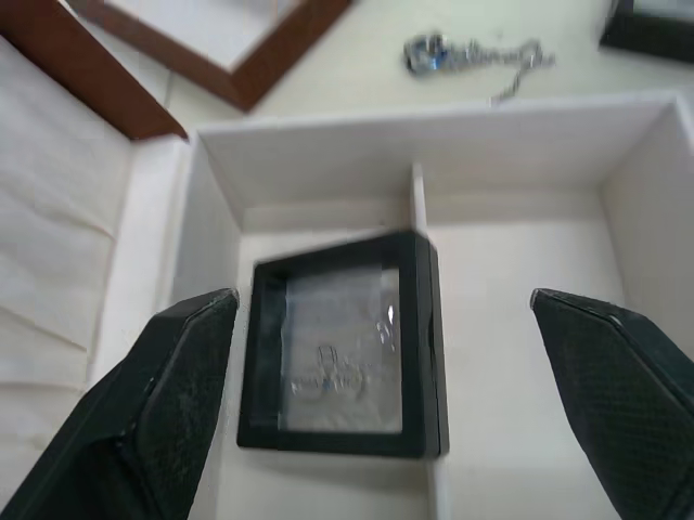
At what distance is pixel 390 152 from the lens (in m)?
0.16

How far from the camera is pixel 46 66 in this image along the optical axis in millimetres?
120

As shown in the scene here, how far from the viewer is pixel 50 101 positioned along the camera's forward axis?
0.395 feet

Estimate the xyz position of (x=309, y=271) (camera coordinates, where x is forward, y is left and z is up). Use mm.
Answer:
(164, 14, -5)

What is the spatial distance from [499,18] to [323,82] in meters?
0.10

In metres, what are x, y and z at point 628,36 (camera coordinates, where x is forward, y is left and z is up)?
(0.204, -0.136, 0.107)

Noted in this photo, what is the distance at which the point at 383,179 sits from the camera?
16.9 centimetres

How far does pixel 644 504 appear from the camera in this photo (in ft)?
0.21

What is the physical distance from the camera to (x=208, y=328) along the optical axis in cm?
8.1

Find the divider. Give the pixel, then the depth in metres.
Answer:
(418, 205), 0.161 metres

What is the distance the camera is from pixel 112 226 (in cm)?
13.8

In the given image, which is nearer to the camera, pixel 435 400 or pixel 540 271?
pixel 435 400

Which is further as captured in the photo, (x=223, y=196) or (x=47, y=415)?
(x=223, y=196)

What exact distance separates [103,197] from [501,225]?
14.7 cm

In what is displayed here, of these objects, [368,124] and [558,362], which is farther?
[368,124]

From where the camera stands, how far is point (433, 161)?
16.0cm

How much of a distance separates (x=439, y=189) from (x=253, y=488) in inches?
5.21

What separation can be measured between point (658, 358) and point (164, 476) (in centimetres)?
7.5
